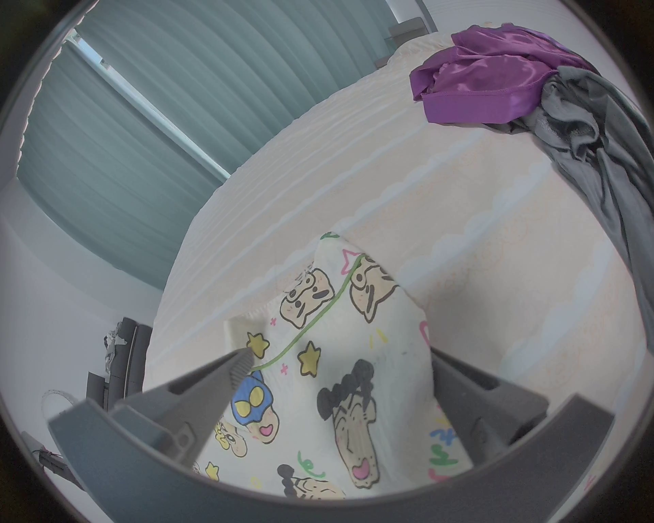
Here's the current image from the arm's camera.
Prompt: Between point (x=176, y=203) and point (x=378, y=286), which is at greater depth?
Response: Point (x=176, y=203)

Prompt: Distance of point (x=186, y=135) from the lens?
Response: 0.806 m

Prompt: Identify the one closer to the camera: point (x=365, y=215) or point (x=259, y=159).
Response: Point (x=365, y=215)

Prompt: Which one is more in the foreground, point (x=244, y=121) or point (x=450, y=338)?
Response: Point (x=450, y=338)

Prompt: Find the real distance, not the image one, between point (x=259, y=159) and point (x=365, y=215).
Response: 0.661 m

